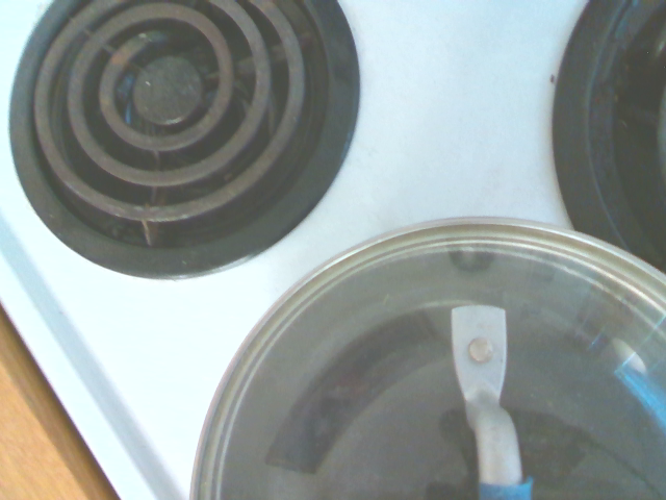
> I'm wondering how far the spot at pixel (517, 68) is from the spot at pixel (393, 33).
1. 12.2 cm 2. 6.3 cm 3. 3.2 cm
2.
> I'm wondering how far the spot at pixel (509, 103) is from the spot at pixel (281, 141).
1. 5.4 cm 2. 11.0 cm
2.
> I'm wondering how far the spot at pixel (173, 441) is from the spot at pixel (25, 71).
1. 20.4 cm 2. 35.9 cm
1.
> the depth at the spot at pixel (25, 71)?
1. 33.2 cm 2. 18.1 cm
1.
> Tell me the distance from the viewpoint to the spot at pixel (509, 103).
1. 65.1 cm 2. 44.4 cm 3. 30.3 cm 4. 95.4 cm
3.
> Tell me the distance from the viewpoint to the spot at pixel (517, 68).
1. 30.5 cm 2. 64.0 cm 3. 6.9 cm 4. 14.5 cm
1.
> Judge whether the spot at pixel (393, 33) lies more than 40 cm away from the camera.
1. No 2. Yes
1.
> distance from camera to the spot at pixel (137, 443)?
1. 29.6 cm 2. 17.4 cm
1.
